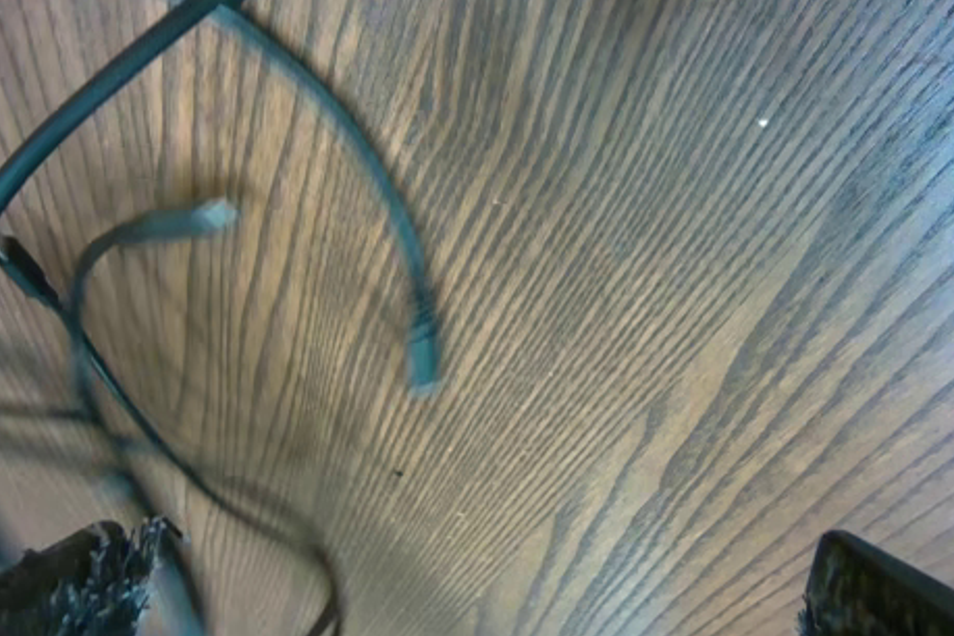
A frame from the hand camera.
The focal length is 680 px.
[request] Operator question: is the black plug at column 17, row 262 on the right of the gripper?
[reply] no
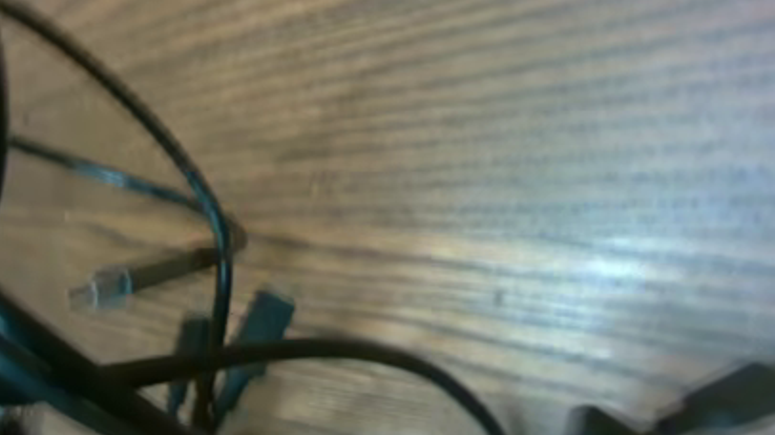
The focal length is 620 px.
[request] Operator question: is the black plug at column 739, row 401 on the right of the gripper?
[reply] yes
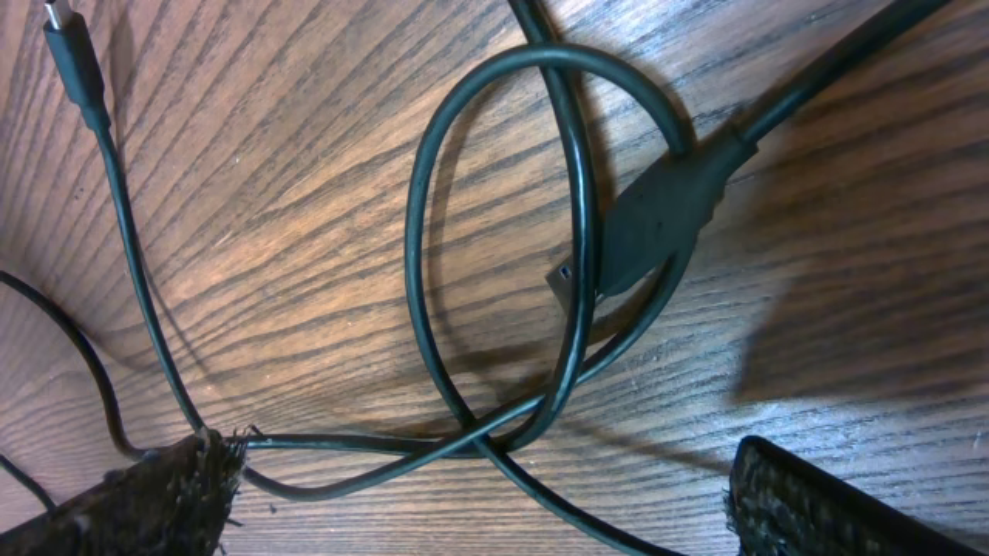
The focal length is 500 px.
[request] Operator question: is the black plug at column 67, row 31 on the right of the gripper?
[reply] no
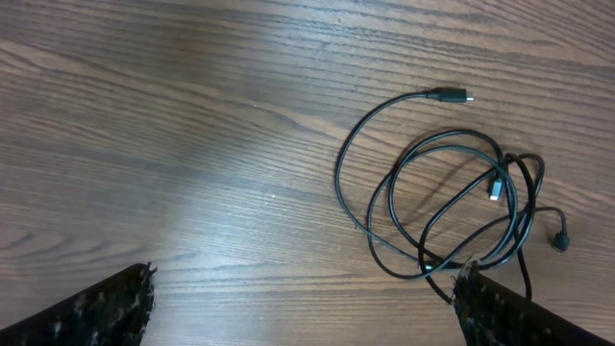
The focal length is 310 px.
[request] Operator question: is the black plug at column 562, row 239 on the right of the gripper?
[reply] yes
